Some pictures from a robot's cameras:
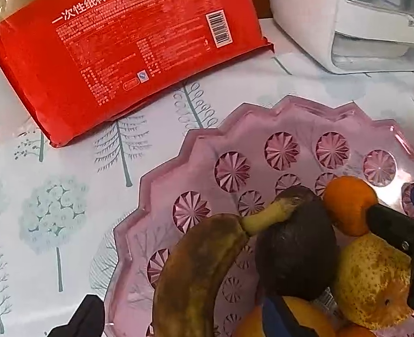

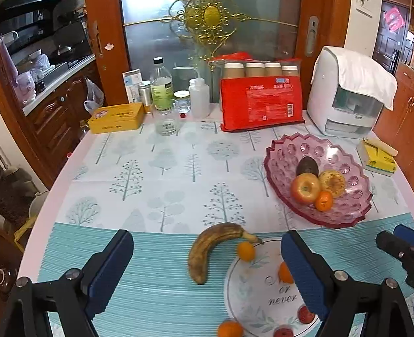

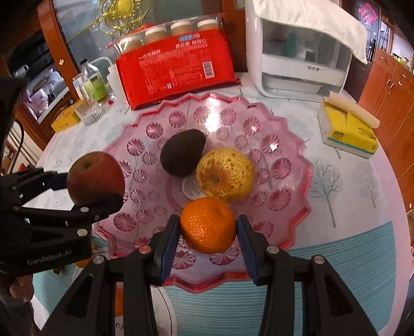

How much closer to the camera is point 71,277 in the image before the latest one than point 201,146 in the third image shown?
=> 6.0 inches
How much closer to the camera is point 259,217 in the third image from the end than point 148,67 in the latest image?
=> 5.5 inches
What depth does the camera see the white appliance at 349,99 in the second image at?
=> 19.5 inches
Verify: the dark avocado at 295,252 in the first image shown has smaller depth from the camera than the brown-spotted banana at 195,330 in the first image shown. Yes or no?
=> no
